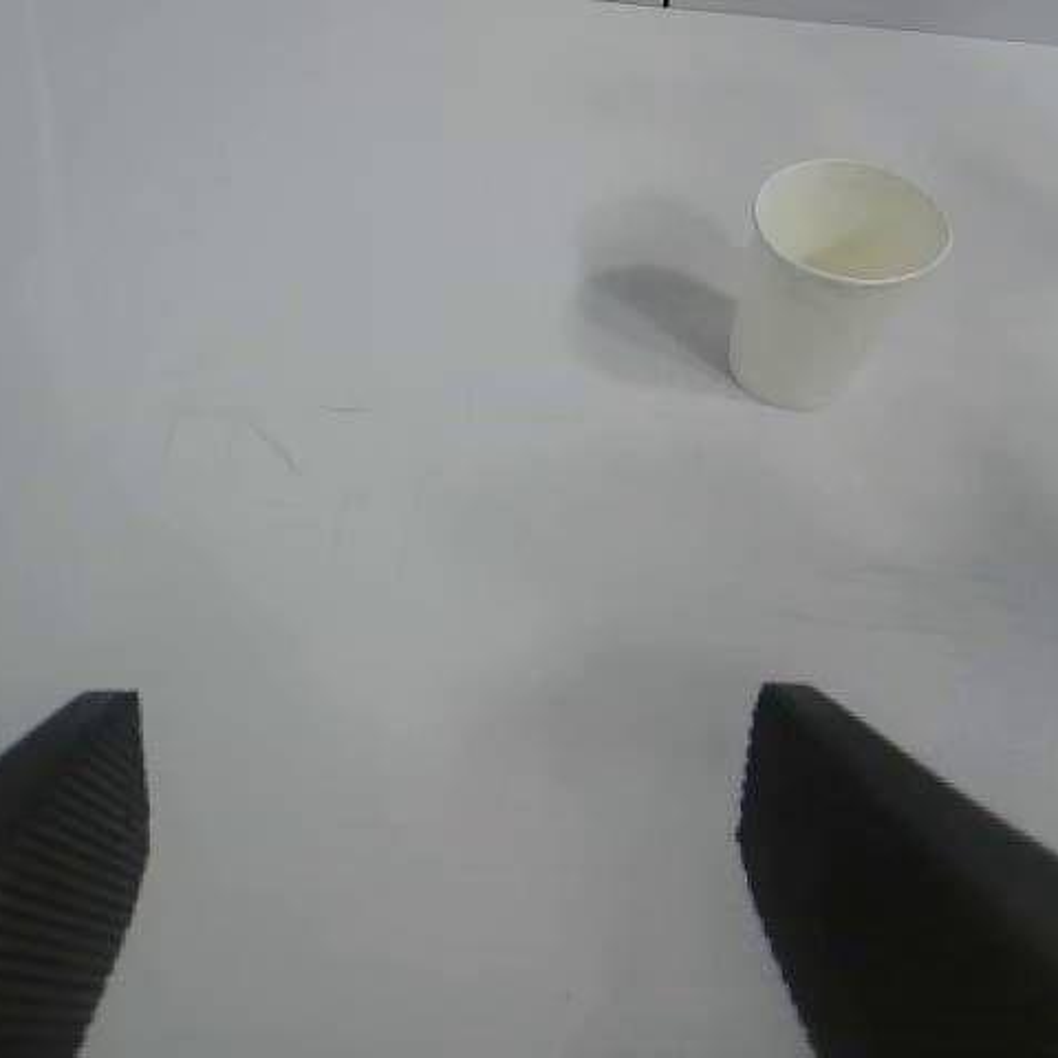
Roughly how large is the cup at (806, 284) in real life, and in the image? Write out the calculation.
True size ≈ 9.8 cm
Edges: (736, 379), (890, 172)
Size in the image = sqrt((890 - 736)^2 + (379 - 172)^2) = 258 px
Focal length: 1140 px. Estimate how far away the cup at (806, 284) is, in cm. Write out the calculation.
Distance from the camera = focal length * true size / size in the image = 1140 * 9.8 / 258 = 43.3 cm
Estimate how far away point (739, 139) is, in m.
0.582
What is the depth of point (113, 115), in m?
0.579
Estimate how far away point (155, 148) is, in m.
0.566
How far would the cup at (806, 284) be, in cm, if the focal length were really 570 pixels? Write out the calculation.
Distance from the camera = focal length * true size / size in the image = 570 * 9.8 / 258 = 21.7 cm
